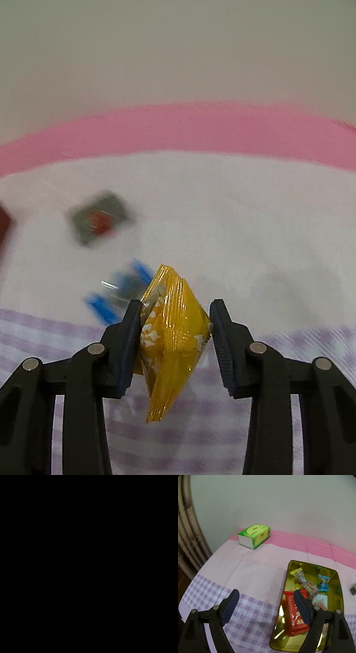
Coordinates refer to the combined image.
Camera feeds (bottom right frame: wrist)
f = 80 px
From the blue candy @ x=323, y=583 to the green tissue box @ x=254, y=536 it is 306 mm.
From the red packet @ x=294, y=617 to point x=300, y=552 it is 271 mm.
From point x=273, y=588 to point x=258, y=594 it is 46 mm.
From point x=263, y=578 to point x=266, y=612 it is 107 mm.
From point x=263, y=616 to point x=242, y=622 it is 55 mm.
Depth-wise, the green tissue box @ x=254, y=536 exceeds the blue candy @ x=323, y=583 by 115 mm.
